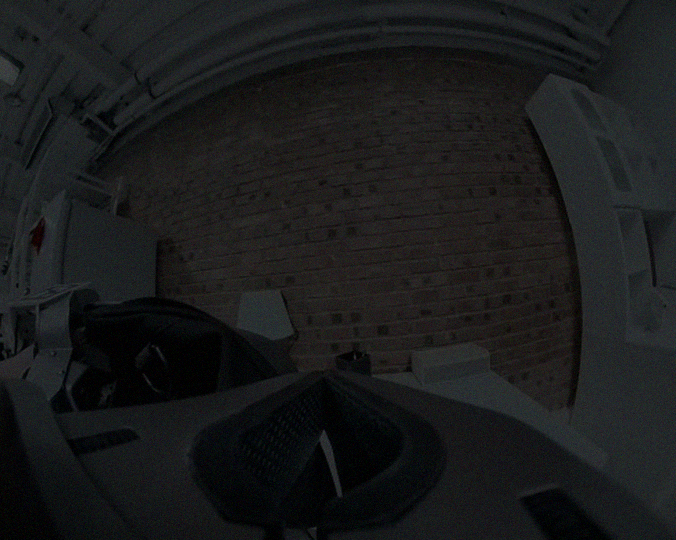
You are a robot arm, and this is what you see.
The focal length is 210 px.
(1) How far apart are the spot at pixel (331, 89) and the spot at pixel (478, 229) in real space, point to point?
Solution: 1.054 m.
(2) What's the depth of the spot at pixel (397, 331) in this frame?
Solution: 0.805 m.
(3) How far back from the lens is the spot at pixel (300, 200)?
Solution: 0.902 m.
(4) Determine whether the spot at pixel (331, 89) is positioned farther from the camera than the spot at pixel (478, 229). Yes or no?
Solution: Yes.
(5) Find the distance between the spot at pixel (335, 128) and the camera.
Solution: 0.917 m.
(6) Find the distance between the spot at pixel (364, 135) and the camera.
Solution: 0.895 m.
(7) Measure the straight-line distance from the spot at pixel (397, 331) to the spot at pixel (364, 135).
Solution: 0.896 m.
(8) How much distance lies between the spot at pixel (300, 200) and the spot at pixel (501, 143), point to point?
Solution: 1.048 m.
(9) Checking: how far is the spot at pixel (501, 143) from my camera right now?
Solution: 0.807 m.
